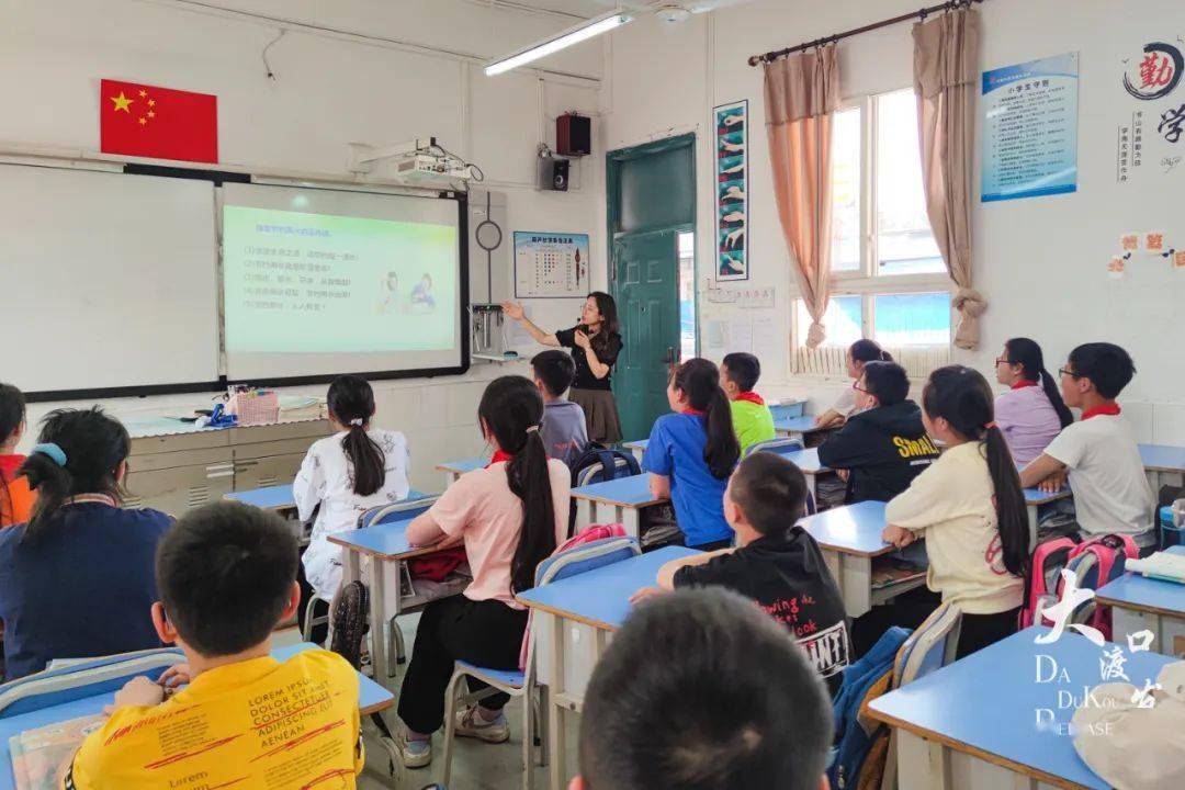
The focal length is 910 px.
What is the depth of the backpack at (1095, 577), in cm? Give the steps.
Edges: (1115, 534), (1085, 625)
True size ≈ 24.3 cm
Size in the image = √((1115 − 1085)² + (625 − 534)²) = 96 px
Depth = focal length × true size / size in the image = 910 × 24.3 / 96 = 230.3 cm
